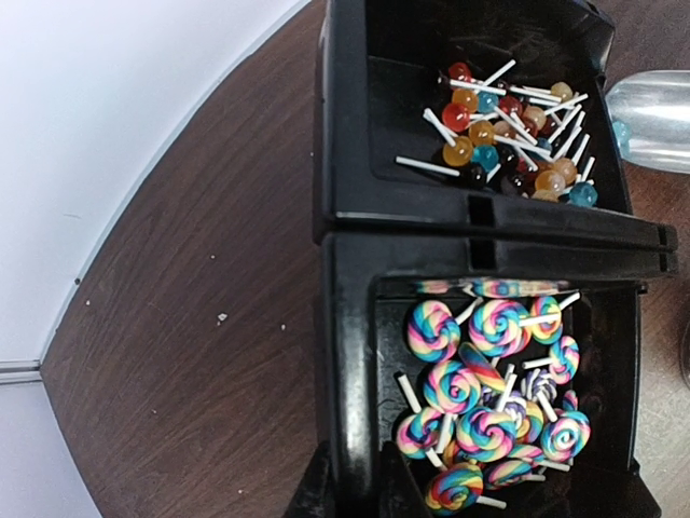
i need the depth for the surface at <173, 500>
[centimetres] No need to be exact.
About 27 centimetres

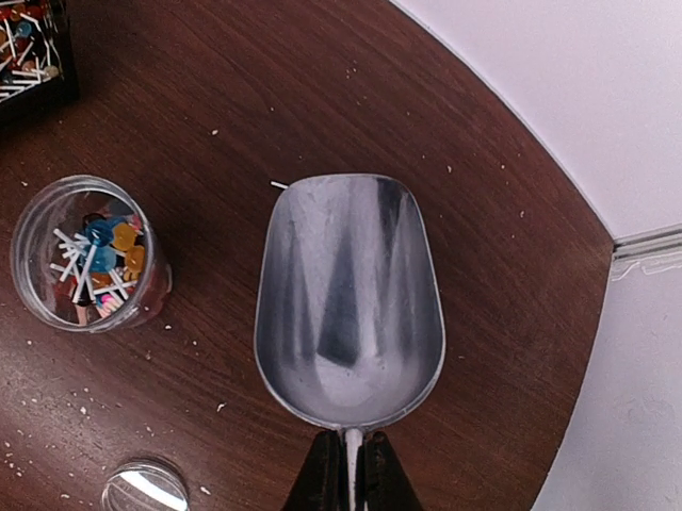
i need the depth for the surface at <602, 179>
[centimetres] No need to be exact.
About 44 centimetres

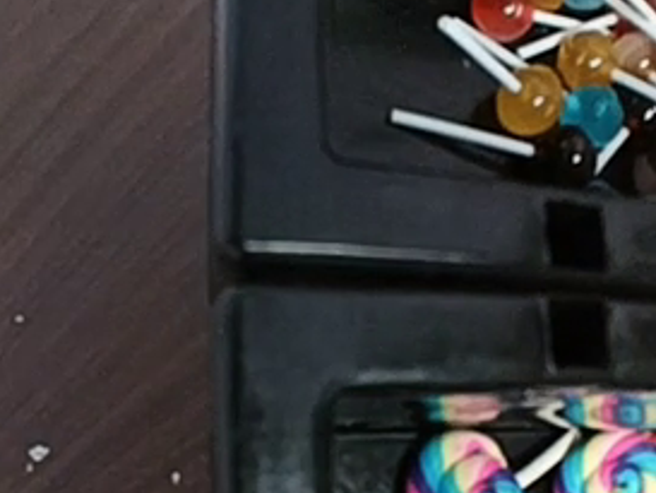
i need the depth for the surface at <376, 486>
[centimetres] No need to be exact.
About 15 centimetres

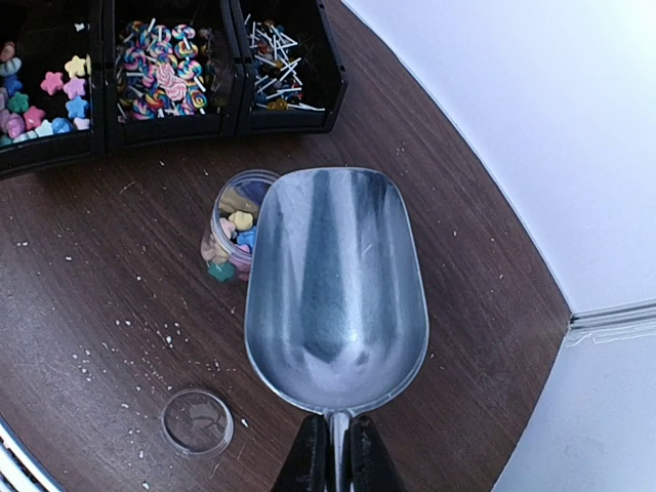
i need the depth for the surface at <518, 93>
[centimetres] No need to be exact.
About 45 centimetres

